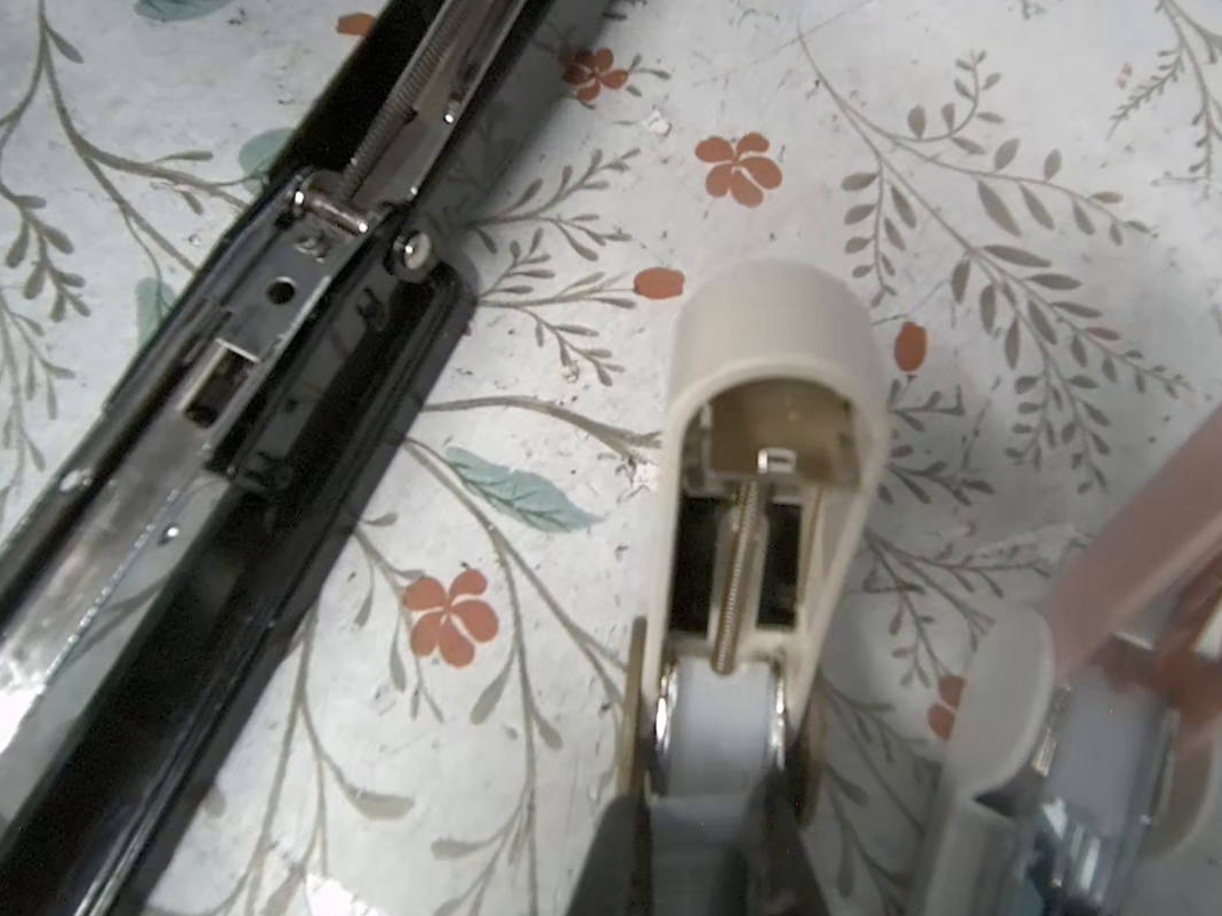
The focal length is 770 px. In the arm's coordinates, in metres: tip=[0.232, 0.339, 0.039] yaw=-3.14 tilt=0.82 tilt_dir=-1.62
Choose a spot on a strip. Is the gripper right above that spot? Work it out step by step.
Strip: pixel (720, 728)
Where the gripper would land: (690, 839)
Error right in the image ≈ 0.004 m
Error up in the image ≈ 0.012 m
Image right, in the arm's axes = (cos(yaw), sin(yaw)) = (cos(-3.14), sin(-3.14)) = (-1.000, -0.002)
Image up, in the arm's axes = (-sin(yaw), cos(yaw)) = (0.002, -1.000)
Move = error right * image right + error up * image up = 0.004 * (-1.000, -0.002) + 0.012 * (0.002, -1.000) = (-0.004, -0.012) m
New position = tip + move = (0.232, 0.339) + (-0.004, -0.012) = (0.228, 0.327) m
Length of the move = sqrt((-0.004)^2 + (-0.012)^2) = 0.013 m
Lined up (within 0.02 m)? 0.013 < 0.02, so yes
